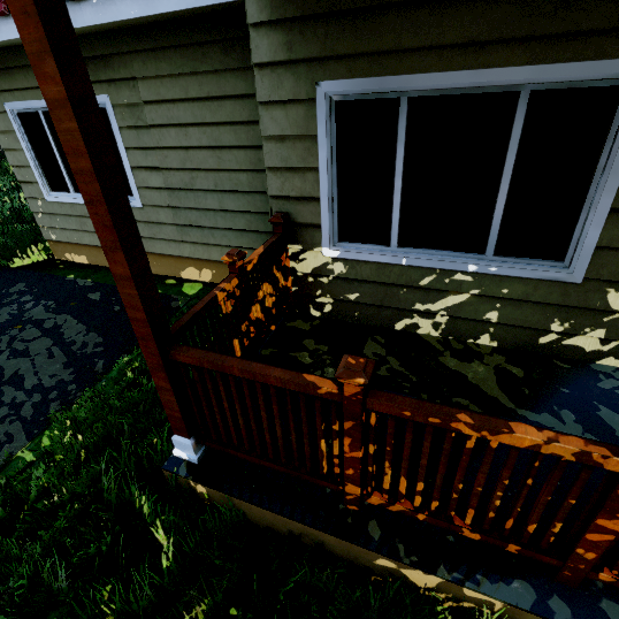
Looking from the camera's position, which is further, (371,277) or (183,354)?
(371,277)

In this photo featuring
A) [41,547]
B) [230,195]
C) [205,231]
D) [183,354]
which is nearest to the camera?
[183,354]

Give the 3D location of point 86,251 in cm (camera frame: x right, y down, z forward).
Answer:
(-379, -99, 609)

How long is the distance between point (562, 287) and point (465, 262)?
702 millimetres

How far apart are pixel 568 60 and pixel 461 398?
2.25 m

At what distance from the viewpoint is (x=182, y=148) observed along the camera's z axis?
14.3 ft

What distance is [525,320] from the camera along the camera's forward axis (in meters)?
3.10

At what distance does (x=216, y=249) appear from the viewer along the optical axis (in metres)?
5.03

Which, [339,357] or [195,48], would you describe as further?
[195,48]

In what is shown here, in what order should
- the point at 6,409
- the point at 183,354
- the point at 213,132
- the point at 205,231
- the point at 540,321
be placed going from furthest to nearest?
the point at 205,231 → the point at 213,132 → the point at 6,409 → the point at 540,321 → the point at 183,354

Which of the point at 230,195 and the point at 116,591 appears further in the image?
the point at 230,195

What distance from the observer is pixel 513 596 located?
1.83 meters

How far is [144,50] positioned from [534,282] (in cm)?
451

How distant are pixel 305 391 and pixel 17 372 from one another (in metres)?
3.84

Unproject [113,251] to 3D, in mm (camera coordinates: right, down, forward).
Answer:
(-921, -274, 1684)

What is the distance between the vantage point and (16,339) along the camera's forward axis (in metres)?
4.42

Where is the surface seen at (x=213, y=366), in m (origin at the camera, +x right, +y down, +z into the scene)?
(-0.51, 0.30, 1.95)

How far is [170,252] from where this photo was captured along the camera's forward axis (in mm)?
5364

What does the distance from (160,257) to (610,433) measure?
5.46 metres

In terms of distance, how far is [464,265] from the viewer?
3019mm

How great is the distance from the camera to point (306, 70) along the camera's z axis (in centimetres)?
264

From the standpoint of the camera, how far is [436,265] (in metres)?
3.10

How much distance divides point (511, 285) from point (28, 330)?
5441 mm
